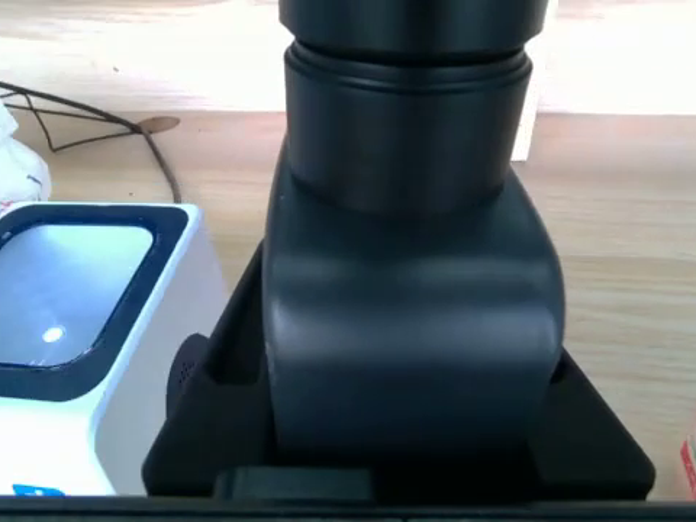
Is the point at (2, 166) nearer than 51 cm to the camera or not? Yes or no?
yes
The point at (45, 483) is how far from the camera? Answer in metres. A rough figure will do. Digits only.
0.14
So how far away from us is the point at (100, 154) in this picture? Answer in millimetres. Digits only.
426
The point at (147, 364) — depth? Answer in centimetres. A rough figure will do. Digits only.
15
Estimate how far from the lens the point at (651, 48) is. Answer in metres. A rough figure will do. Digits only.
0.39
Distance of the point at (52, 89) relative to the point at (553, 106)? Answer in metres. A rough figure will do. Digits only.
0.48
